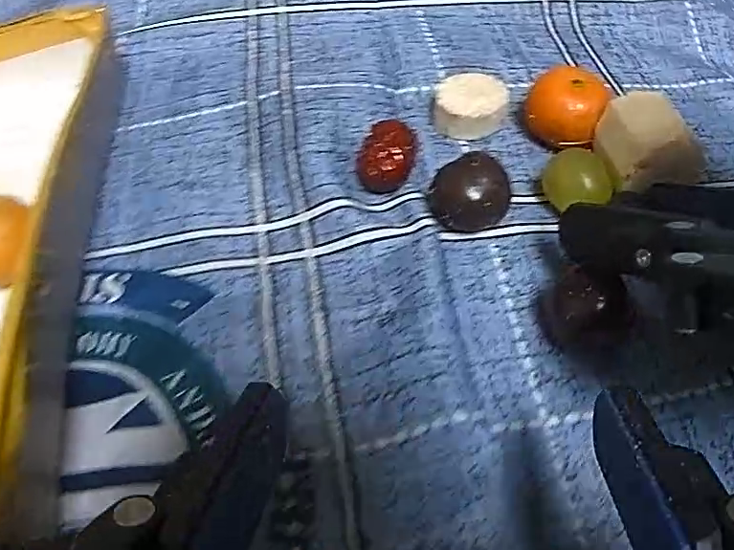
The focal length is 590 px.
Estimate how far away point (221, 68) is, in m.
0.254
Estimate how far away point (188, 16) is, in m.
0.276
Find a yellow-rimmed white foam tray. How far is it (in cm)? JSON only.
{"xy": [10, 109], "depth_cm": 22.4}
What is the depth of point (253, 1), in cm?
28.6
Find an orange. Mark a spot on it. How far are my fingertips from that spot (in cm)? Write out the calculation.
Where the fingertips would meet: pixel (439, 391), depth ≈ 13.1 cm
Orange: pixel (567, 100), depth ≈ 21.6 cm
Ahead = object depth − fingertip depth = 21.6 − 13.1 = 8.5 cm
Right of the fingertips ≈ 4.9 cm
Down from the fingertips ≈ -8.7 cm
Distance = √(ahead² + right² + down²) = √(8.5² + 4.9² + (-8.7)²) = 13.1 cm
